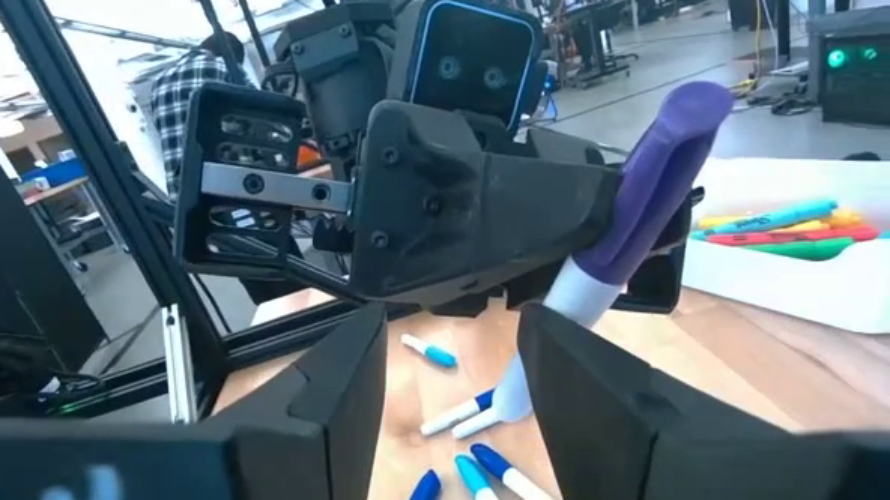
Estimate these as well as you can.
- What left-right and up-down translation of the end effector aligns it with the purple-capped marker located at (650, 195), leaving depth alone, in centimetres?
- Right: 3.3 cm, then up: 3.4 cm.
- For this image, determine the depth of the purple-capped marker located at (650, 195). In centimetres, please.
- ~8.9 cm.
